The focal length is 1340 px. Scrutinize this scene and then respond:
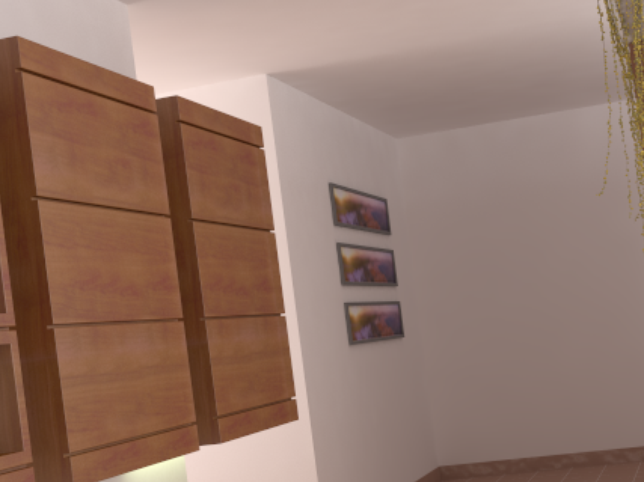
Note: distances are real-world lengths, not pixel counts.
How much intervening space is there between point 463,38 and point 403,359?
9.66 feet

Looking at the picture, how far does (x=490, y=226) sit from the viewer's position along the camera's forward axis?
9572mm

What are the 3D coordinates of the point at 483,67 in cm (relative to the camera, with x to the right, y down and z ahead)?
(89, -96, 747)

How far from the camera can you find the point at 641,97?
464 centimetres

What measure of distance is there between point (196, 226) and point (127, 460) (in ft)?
3.48

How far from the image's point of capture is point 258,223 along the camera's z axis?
17.2 ft

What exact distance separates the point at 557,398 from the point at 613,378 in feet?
1.35

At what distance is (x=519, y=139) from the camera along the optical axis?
9535mm

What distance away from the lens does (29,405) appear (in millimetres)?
3505

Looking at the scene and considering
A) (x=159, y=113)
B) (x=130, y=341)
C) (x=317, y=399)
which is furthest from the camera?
(x=317, y=399)

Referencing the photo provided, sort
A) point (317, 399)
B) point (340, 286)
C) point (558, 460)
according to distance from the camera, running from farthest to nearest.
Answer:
point (558, 460), point (340, 286), point (317, 399)

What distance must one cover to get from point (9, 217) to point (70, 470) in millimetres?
686

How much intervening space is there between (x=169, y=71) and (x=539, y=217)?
3.76 metres

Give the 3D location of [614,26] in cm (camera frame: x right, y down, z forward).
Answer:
(103, -75, 475)

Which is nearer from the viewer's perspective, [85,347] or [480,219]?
[85,347]

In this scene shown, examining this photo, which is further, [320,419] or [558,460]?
[558,460]

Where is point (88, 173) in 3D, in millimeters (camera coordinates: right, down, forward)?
(-666, -190, 3834)

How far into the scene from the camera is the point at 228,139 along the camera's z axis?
5.05 meters

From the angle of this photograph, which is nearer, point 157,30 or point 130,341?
point 130,341

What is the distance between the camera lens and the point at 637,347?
364 inches

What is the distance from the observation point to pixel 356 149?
28.1 feet

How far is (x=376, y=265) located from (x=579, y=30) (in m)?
2.34

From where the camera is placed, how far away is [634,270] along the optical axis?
9280mm
